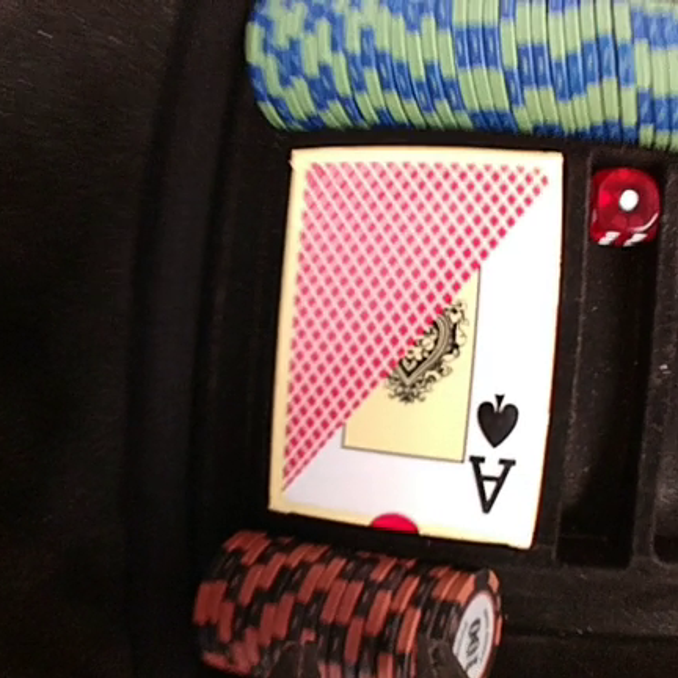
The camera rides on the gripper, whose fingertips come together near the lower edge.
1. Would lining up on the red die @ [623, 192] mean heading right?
yes
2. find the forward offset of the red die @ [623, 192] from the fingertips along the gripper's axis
6 centimetres
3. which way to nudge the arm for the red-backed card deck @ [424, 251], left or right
right
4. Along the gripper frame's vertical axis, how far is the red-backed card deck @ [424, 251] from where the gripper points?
up 6 centimetres
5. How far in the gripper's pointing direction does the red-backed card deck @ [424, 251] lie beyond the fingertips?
6 centimetres
